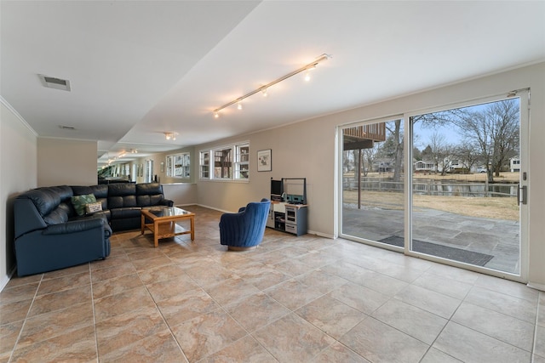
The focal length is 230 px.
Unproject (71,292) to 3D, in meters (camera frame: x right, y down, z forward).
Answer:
(-2.15, 1.18, 2.46)

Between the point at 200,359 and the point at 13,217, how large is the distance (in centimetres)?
337

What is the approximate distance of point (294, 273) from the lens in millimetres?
2918

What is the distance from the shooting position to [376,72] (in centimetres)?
266

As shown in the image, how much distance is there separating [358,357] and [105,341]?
6.06ft

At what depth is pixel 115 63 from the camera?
2.01 meters

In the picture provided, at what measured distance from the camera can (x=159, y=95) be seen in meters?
2.83

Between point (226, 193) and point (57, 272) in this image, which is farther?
point (226, 193)

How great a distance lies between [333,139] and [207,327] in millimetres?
3610

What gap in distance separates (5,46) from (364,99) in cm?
396

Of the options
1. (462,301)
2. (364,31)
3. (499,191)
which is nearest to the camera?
(364,31)

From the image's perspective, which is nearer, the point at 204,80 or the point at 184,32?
the point at 184,32

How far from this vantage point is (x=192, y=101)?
11.8 feet

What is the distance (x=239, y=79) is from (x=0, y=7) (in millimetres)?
1906

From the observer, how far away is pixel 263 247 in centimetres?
395

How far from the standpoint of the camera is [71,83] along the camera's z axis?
96.0 inches

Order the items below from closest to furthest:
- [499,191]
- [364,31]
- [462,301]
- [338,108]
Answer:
[364,31], [462,301], [499,191], [338,108]

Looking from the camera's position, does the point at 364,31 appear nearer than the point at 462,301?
Yes

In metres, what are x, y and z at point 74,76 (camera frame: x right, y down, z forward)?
(-1.96, -1.04, 2.28)

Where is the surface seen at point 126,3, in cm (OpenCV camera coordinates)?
(-83, -101, 131)

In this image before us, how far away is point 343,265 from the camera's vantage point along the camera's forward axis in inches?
124

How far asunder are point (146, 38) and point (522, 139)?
3.88m

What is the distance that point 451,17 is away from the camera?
68.6 inches
